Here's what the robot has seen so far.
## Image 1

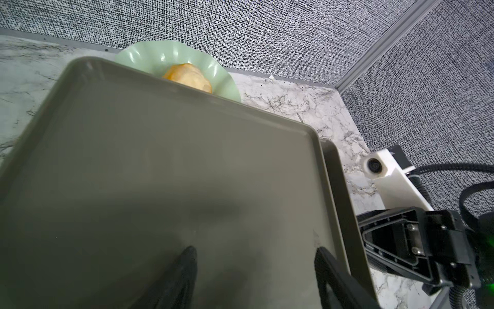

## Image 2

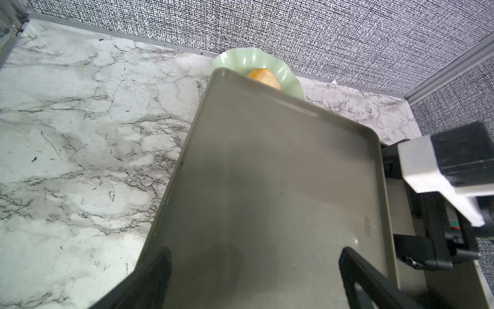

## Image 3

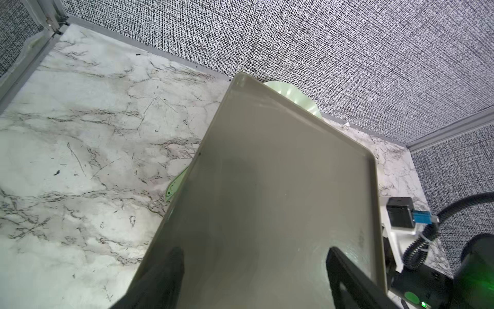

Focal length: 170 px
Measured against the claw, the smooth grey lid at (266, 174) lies right.
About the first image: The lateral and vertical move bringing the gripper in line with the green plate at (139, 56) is 8 in to the left and 4 in up.
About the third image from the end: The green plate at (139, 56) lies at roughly 12 in from the camera.
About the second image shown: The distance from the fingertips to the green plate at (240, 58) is 16 in.
